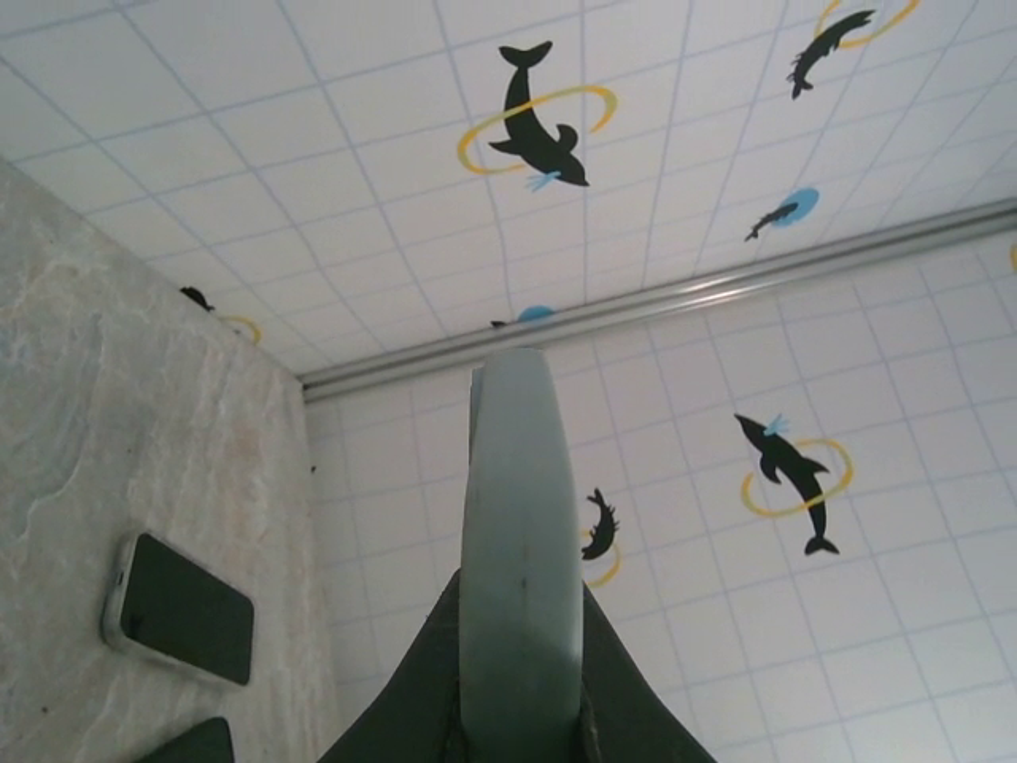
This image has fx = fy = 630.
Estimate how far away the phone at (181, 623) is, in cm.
43.2
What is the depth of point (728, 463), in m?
0.752
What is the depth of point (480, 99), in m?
0.445
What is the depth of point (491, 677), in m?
0.062
